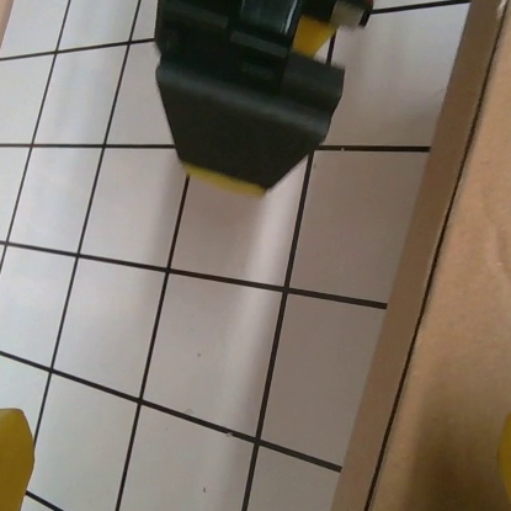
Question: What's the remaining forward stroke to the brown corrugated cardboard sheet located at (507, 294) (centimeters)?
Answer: 2.4 centimeters along the approach axis.

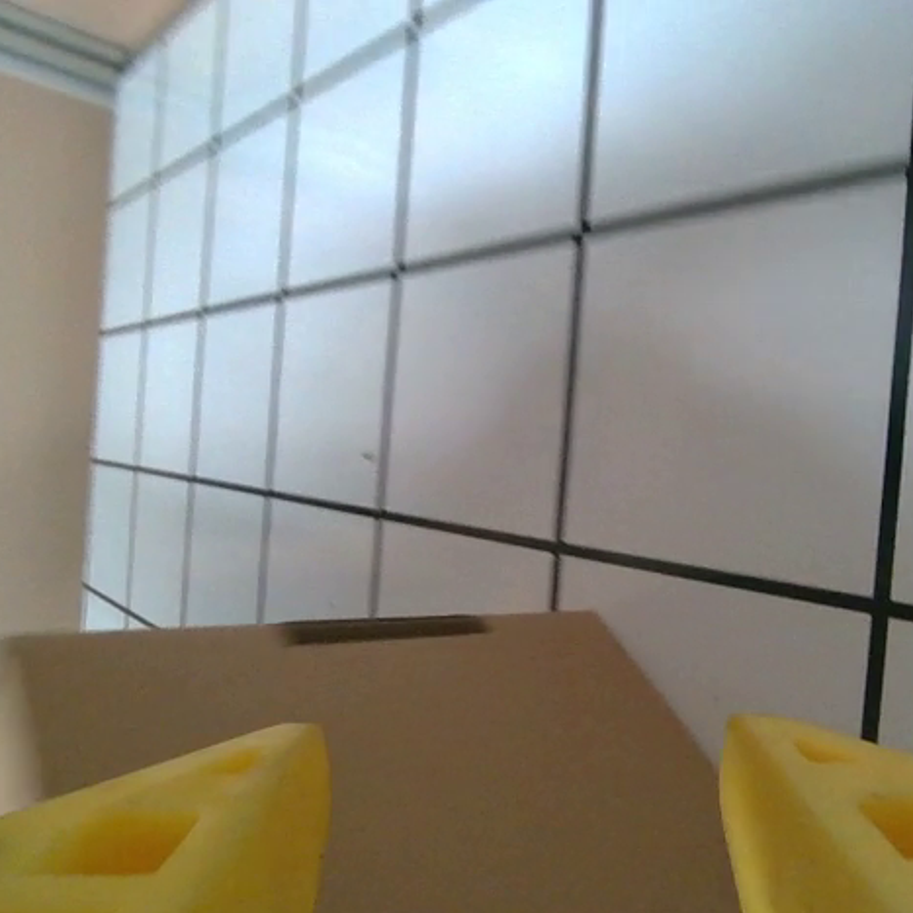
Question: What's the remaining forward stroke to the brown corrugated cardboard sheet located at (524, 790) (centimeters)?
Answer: 4.9 centimeters along the approach axis.

